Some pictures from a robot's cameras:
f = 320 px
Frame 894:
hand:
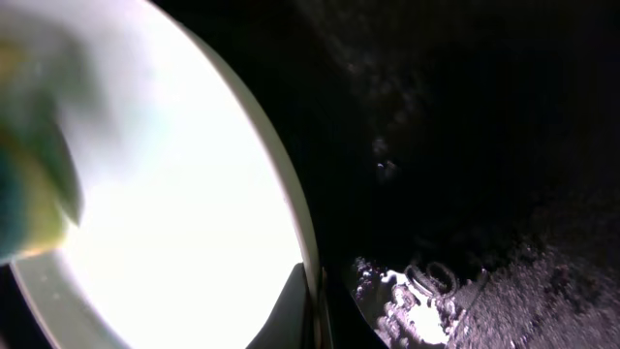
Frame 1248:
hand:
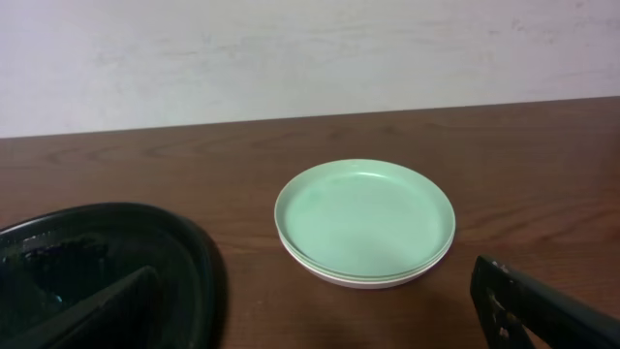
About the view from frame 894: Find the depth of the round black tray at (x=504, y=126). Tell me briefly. 7.9 centimetres from the camera.
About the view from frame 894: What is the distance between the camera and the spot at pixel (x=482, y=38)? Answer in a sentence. The spot at pixel (x=482, y=38) sits about 7.7 centimetres away.
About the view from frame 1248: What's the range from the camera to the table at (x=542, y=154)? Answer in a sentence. I'd estimate 43.2 centimetres.
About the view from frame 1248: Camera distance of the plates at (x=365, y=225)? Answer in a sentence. It's roughly 34.2 centimetres from the lens.
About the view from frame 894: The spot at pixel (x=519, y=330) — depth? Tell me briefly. Roughly 8.9 centimetres.
